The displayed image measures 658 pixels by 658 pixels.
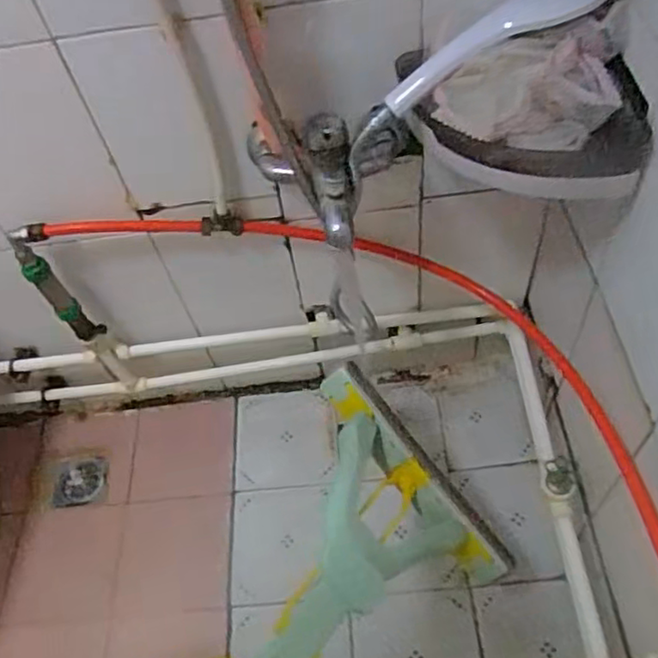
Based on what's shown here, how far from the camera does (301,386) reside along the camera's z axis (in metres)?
1.259

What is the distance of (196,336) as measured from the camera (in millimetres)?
1087

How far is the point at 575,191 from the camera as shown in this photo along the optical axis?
64.6 cm

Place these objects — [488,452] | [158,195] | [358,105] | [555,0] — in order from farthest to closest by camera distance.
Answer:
[488,452]
[158,195]
[358,105]
[555,0]

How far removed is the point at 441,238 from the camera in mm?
970

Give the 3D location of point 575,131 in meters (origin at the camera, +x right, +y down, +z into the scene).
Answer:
(0.247, -0.197, 0.641)

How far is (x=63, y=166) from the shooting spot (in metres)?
0.829

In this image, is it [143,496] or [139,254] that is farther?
[143,496]

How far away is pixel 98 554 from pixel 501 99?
995 mm

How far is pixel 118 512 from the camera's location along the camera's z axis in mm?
1180

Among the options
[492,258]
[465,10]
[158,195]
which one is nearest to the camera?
[465,10]

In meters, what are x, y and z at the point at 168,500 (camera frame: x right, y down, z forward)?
(-0.296, 0.317, 1.183)

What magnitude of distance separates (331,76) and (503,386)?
667 mm

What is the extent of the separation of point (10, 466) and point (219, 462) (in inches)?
15.83

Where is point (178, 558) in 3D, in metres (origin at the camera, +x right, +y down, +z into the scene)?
(-0.264, 0.403, 1.123)

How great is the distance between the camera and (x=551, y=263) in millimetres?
1032

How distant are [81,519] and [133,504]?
0.096 metres

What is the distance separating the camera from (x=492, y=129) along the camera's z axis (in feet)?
2.123

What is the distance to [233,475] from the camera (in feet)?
3.903

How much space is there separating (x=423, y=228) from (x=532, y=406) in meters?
0.364

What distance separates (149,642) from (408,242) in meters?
0.760

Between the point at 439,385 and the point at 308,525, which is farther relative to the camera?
the point at 439,385
